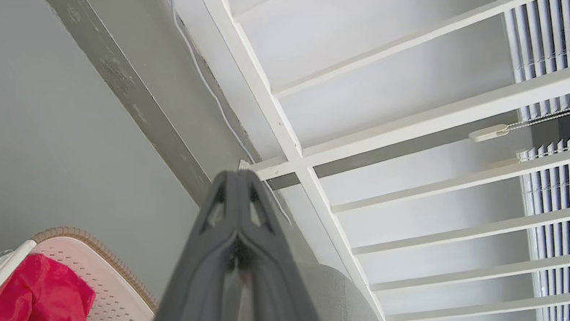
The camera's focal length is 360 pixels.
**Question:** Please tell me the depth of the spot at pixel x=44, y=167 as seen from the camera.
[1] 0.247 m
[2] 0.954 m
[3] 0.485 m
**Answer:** [3] 0.485 m

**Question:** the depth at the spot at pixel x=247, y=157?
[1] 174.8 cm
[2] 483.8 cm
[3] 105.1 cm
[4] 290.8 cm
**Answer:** [3] 105.1 cm

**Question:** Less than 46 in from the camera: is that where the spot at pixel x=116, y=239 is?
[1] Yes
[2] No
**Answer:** [1] Yes

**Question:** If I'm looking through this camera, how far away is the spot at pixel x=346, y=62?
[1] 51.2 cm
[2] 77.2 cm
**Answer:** [2] 77.2 cm

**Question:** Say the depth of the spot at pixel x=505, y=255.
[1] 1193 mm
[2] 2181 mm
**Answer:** [1] 1193 mm

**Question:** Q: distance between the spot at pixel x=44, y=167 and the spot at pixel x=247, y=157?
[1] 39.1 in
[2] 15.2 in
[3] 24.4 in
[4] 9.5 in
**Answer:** [3] 24.4 in

